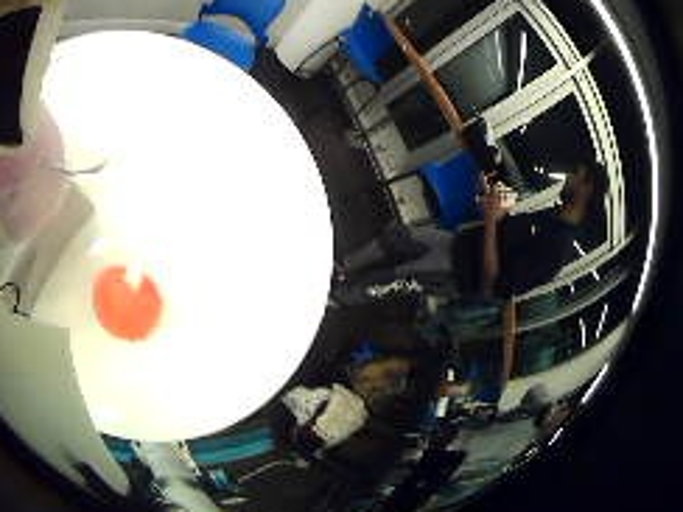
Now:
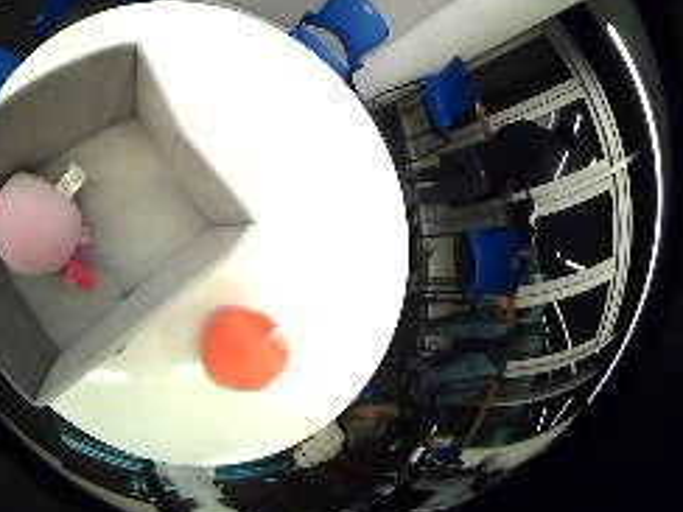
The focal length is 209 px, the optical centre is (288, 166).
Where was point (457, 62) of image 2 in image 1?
[368, 11]
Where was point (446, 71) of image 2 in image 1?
[358, 22]
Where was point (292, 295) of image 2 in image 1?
[178, 255]
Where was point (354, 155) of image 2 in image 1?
[232, 119]
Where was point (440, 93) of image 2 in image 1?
[357, 45]
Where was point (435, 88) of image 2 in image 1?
[350, 41]
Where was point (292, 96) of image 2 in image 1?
[158, 85]
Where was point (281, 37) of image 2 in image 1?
[149, 39]
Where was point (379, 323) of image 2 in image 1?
[302, 274]
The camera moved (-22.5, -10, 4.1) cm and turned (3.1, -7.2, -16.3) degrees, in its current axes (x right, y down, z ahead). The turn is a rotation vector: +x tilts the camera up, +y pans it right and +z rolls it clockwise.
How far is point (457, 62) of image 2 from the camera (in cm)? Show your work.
Match in image 1: (368, 11)
Lens distortion: too large to triangulate
Depth by eye ≈ 113.5 cm
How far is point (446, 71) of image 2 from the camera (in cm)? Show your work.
Match in image 1: (358, 22)
Lens distortion: too large to triangulate
Depth by eye ≈ 124.4 cm
